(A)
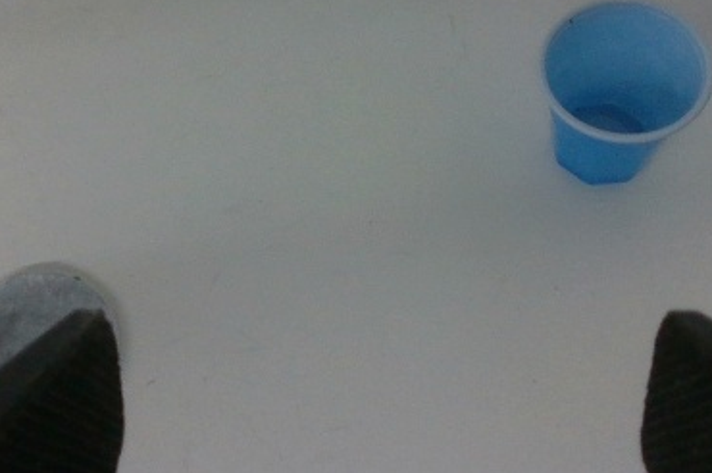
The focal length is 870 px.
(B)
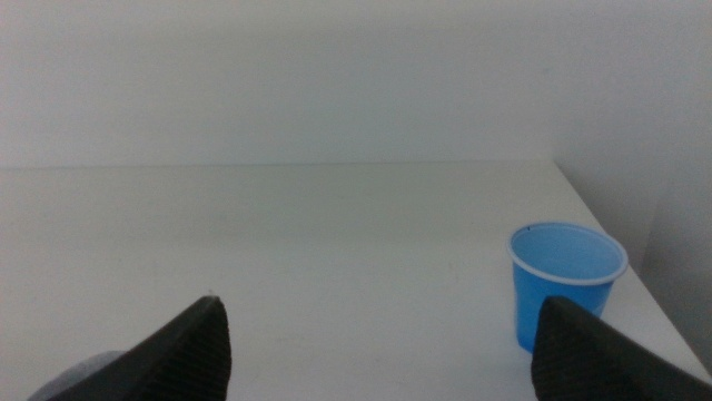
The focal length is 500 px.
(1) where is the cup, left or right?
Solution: right
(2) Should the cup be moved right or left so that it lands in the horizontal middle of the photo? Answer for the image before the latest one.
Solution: left
